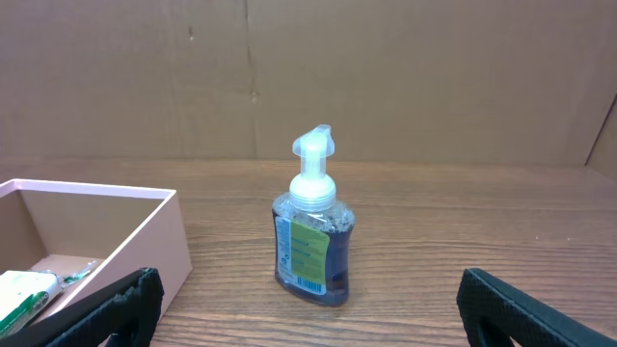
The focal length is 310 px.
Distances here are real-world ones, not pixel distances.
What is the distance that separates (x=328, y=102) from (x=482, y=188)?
1.017 ft

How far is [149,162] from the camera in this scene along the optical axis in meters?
0.623

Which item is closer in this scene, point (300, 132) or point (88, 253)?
point (88, 253)

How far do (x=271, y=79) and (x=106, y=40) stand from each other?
296 millimetres

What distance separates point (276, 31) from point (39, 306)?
0.482 metres

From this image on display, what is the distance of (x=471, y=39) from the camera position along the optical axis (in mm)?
528

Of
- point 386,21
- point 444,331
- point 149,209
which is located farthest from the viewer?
point 386,21

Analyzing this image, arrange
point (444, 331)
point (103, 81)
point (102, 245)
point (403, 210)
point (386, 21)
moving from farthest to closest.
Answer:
point (103, 81) > point (386, 21) > point (403, 210) > point (102, 245) > point (444, 331)

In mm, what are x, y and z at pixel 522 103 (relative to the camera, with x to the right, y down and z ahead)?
(401, -127, 574)

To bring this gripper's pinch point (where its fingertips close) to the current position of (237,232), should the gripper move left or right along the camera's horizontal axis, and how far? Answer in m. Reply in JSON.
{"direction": "left", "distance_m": 0.091}

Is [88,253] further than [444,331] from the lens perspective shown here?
Yes

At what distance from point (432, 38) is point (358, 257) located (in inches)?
15.60

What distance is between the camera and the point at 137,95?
587mm

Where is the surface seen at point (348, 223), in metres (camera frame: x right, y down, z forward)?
(0.039, 0.046, 0.282)

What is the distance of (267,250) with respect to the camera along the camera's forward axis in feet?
1.273

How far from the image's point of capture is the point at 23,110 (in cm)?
60.5

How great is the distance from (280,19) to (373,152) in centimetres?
30.0

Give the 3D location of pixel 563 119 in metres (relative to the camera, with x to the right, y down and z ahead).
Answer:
(0.486, -0.100, 0.584)

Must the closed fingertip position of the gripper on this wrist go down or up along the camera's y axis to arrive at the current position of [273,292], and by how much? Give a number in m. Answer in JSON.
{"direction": "down", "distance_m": 0.091}

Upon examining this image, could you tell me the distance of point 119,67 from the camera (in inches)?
22.26

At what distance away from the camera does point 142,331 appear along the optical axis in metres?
0.087

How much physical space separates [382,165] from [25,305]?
544 mm

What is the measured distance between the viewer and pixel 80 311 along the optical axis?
2.60 inches

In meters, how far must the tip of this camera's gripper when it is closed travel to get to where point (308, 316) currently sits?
0.231

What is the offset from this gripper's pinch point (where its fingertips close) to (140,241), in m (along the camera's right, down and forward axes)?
(-0.135, 0.022, 0.160)

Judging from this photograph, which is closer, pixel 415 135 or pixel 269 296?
pixel 269 296

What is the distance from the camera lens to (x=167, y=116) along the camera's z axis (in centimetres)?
60.4
